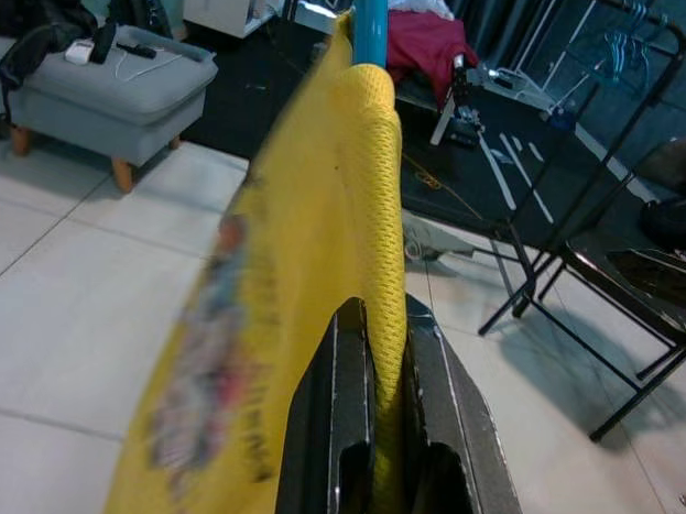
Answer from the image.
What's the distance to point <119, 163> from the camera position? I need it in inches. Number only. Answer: 50.8
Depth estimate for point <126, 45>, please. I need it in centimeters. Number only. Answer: 128.8
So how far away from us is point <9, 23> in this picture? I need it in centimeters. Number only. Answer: 109.9
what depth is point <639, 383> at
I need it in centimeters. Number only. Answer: 140.5
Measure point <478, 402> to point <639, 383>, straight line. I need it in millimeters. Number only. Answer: 1659
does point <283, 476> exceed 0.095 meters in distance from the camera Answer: no
